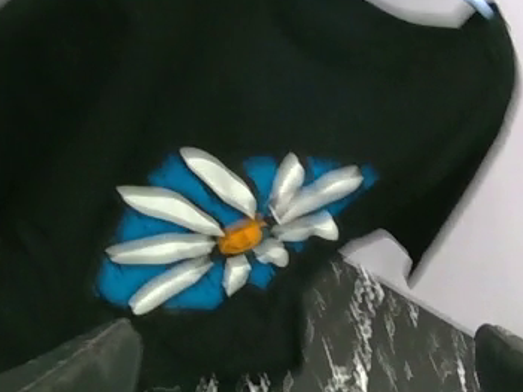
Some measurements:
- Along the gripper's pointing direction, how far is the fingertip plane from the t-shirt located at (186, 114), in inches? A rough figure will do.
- About 8in along the axis.
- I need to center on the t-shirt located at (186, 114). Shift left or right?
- left
